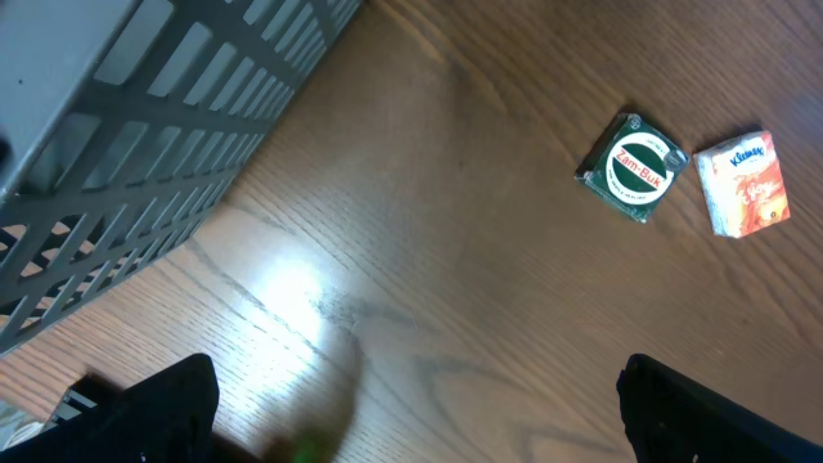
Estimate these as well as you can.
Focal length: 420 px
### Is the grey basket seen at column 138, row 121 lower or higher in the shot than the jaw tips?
higher

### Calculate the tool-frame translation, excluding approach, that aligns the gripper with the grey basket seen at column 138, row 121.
left by 8.9 cm, up by 4.5 cm

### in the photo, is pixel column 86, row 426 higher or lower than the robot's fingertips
lower

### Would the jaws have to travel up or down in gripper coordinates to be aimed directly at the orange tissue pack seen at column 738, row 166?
down

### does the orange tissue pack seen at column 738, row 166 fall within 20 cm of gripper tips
no

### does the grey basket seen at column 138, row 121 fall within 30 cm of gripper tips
yes

